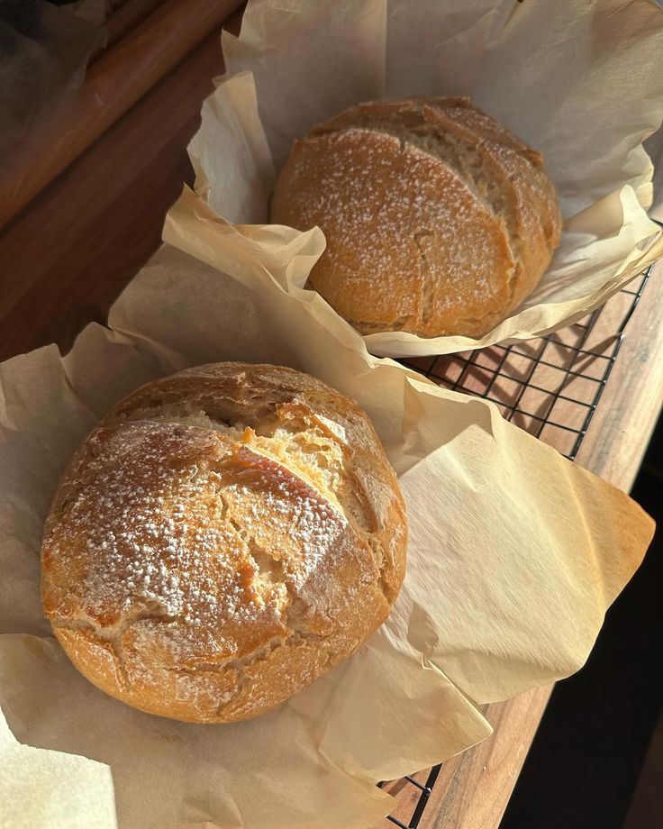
Width-wise, the round bread loaf located at (x=222, y=542) comes in at 17.5cm.
